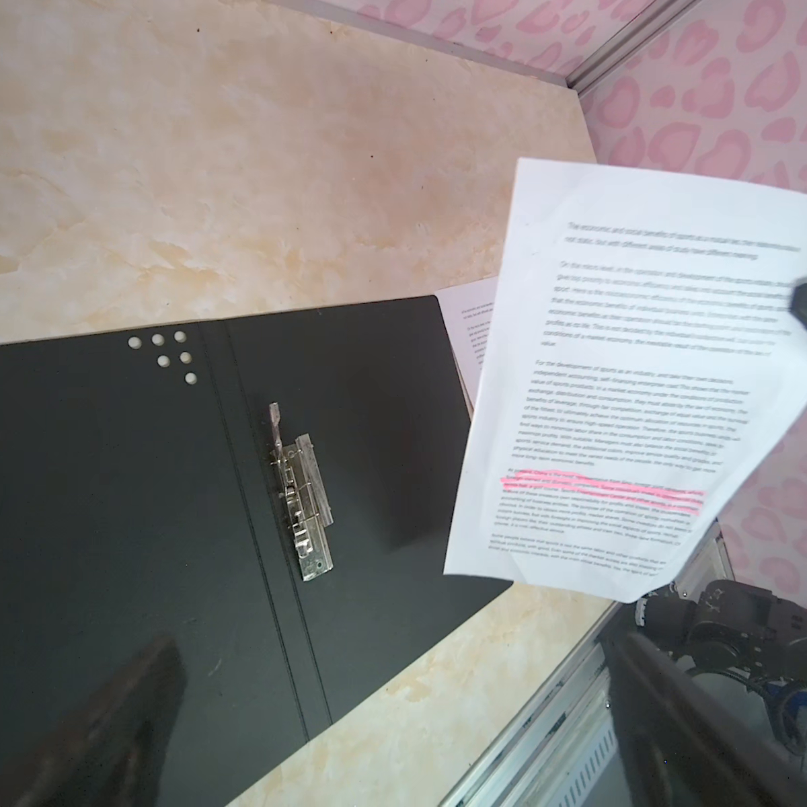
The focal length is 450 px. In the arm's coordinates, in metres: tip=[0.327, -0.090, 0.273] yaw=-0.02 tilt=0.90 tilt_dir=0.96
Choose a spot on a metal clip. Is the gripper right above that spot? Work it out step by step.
Metal clip: pixel (311, 519)
Spot straight below the gripper: (165, 568)
Offset right in the image ~ 0.102 m
Offset up in the image ~ 0.030 m
Image right, in the arm's axes = (cos(yaw), sin(yaw)) = (cos(-0.02), sin(-0.02)) = (1.000, -0.020)
Image up, in the arm's axes = (-sin(yaw), cos(yaw)) = (0.020, 1.000)
Move = offset right * image right + offset up * image up = 0.102 * (1.000, -0.020) + 0.030 * (0.020, 1.000) = (0.103, 0.028) m
New position = tip + move = (0.327, -0.090) + (0.103, 0.028) = (0.430, -0.062) m
Distance to move = sqrt(0.103**2 + 0.028**2) = 0.107 m
Lined up (within 0.02 m)? 0.107 >= 0.02, so no
